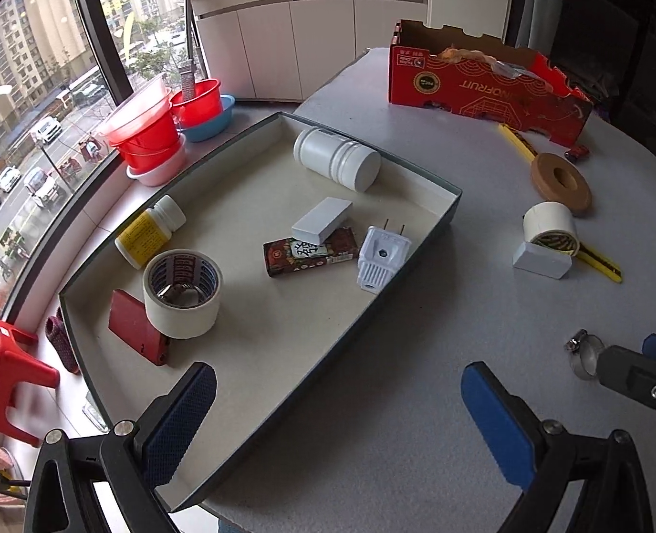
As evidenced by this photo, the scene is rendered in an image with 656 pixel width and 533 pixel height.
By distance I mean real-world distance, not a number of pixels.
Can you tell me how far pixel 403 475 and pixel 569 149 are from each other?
0.46 m

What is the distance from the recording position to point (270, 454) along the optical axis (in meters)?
0.15

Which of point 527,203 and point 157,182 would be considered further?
point 157,182

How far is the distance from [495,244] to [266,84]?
4.887ft

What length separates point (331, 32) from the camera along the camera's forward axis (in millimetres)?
940

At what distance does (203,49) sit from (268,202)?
1.60 metres

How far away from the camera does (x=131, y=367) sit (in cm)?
17.5

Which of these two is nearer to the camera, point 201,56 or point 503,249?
point 503,249

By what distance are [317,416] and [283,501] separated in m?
0.06

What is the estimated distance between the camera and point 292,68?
1.17m

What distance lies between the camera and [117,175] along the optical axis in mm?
1130

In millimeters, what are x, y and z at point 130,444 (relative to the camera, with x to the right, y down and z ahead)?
(-56, 49, 57)

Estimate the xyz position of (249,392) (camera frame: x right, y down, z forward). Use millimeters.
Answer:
(-49, 77, 165)

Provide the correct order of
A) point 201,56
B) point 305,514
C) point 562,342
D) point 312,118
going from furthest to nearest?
point 201,56 > point 312,118 > point 562,342 > point 305,514

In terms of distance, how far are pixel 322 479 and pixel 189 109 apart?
1.50m

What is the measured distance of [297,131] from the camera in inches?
11.14

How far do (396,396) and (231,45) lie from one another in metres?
1.64

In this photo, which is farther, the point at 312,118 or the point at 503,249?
the point at 312,118

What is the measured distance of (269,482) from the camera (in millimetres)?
137

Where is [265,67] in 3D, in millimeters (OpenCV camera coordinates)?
(-315, -993, 1197)

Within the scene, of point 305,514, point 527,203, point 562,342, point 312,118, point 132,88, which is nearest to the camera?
point 305,514

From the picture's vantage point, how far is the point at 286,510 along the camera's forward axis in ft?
0.41

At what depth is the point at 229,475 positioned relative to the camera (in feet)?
0.45
